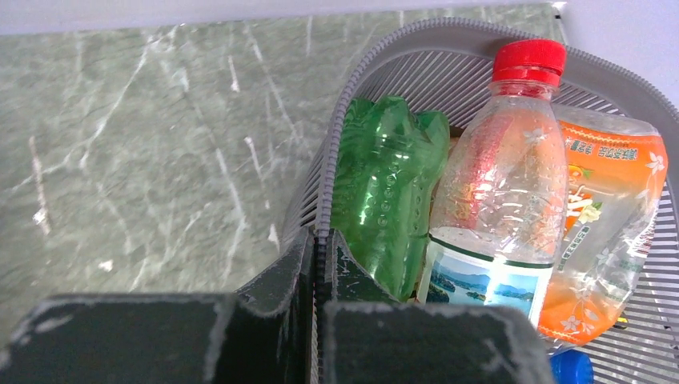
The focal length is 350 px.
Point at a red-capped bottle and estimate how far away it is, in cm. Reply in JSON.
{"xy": [504, 175], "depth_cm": 16.4}
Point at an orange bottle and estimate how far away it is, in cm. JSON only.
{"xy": [608, 217], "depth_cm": 20.5}
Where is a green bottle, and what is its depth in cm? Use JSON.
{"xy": [385, 192], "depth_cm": 17.2}
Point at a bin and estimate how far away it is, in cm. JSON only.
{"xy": [415, 40], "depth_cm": 17.4}
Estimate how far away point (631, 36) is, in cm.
58.7
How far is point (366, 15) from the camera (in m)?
0.515
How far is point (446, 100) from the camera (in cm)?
20.5
